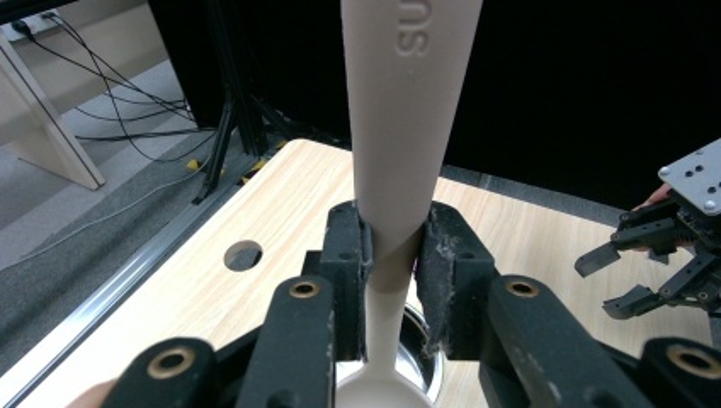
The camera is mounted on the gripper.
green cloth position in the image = No green cloth in view
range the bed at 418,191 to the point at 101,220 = Not in the image
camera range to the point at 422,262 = 9.9 cm
